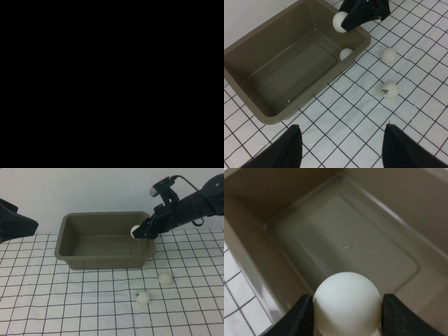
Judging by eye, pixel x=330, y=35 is 597 mm from the camera.
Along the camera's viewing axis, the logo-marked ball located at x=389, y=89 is 474 mm out.
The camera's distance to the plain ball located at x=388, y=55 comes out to 543 mm.
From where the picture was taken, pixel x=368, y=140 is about 458 mm away.
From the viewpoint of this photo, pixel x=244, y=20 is 485 mm away.
